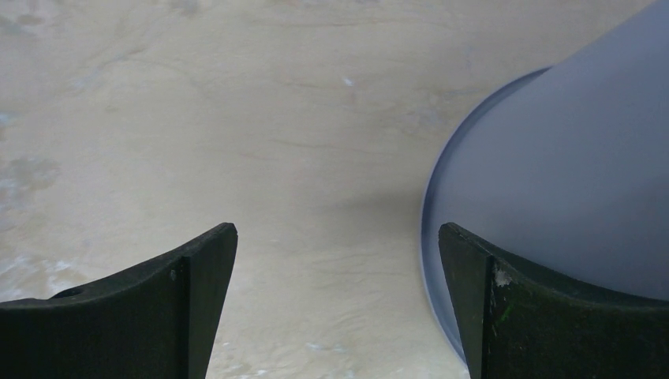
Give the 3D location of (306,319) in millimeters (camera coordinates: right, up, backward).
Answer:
(-23, -85, -230)

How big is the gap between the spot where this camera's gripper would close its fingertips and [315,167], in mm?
98

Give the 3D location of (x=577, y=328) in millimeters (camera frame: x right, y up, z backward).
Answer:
(44, -25, -62)

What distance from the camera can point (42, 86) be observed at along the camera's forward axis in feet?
0.82

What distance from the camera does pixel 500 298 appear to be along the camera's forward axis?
0.305 feet

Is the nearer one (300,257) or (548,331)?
(548,331)

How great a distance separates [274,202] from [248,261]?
4.4cm

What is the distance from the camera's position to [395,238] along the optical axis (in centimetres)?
23.4

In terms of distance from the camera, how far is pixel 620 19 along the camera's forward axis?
9.75 inches

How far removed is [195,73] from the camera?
249 millimetres

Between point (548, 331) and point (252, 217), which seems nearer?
point (548, 331)

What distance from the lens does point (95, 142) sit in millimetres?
245

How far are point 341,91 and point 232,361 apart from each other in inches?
7.90

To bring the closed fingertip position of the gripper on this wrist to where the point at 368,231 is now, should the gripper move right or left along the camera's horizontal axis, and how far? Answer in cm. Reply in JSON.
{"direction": "right", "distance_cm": 2.0}

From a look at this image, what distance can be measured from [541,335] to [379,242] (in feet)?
0.53

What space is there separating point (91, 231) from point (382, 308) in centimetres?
21.0

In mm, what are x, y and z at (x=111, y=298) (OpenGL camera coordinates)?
(-48, -22, -70)

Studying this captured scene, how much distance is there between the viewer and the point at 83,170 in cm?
24.3

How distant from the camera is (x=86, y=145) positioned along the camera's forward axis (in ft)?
0.80

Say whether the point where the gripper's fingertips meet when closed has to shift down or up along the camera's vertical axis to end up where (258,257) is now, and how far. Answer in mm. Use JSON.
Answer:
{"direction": "down", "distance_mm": 27}

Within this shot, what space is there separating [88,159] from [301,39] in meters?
0.18

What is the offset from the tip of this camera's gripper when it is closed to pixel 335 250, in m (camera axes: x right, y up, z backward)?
(-0.002, -0.023, -0.085)

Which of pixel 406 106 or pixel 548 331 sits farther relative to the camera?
pixel 406 106

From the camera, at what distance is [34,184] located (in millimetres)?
242

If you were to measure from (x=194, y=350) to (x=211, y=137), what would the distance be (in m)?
0.17
